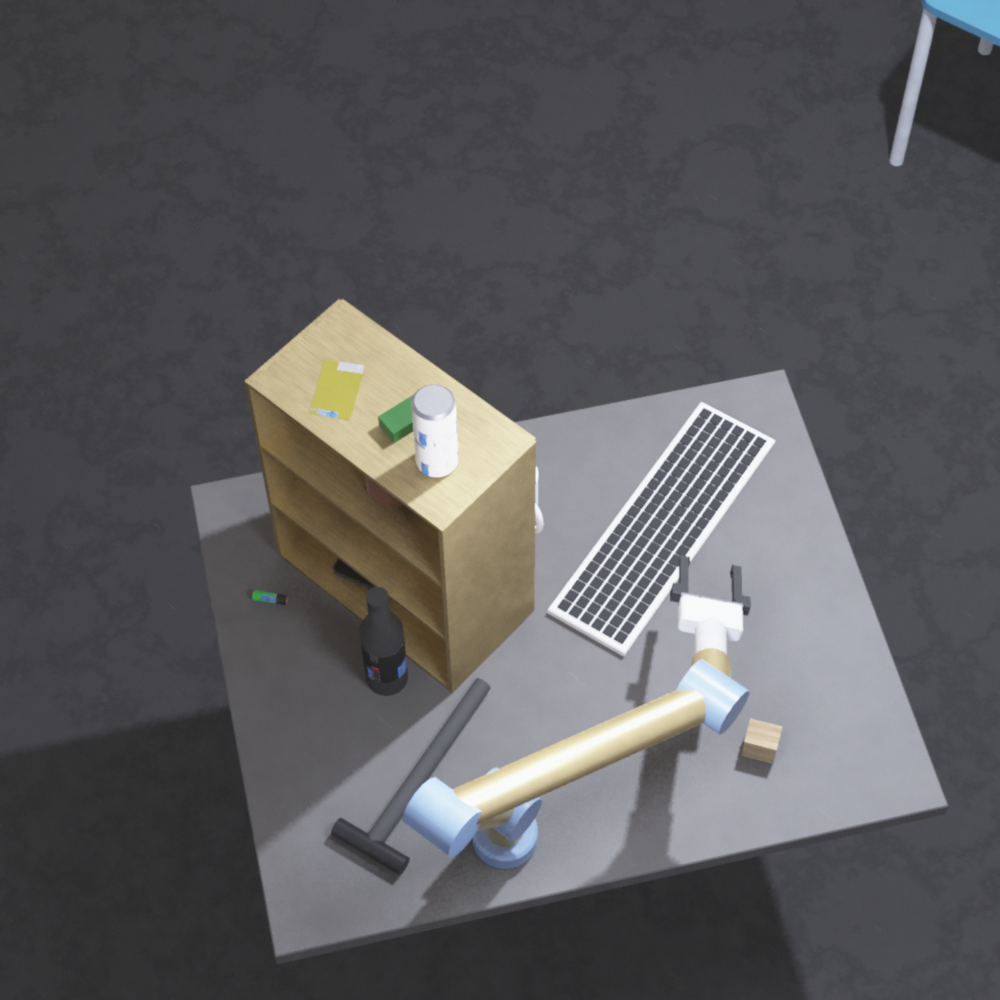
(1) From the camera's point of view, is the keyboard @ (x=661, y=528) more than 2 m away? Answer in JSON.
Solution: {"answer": true}
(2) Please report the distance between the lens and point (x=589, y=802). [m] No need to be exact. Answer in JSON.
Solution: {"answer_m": 2.8}
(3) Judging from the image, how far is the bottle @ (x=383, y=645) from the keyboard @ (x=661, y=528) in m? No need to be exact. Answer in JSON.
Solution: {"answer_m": 0.5}
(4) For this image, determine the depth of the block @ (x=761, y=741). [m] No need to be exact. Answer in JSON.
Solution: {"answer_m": 2.8}
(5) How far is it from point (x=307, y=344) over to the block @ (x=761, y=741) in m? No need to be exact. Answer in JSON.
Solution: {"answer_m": 0.8}
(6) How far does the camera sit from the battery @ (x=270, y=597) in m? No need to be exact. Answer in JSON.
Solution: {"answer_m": 3.0}
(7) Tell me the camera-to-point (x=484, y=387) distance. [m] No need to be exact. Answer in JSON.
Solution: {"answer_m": 4.0}
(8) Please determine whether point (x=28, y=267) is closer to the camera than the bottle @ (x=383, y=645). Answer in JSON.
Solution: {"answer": false}
